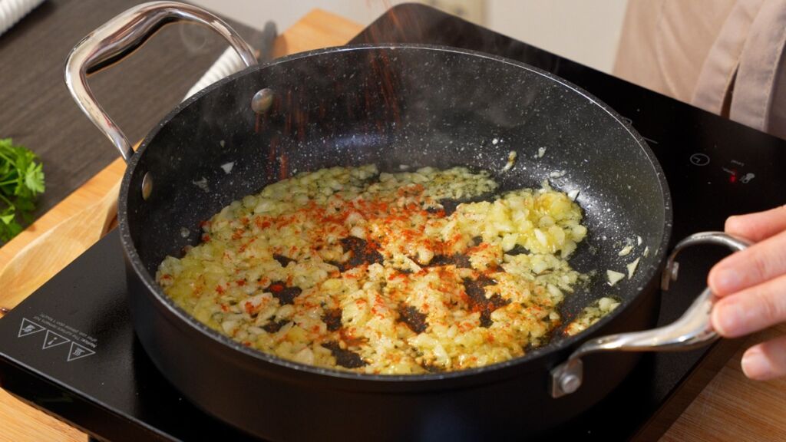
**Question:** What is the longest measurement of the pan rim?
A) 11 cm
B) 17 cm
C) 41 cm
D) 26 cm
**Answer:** D)

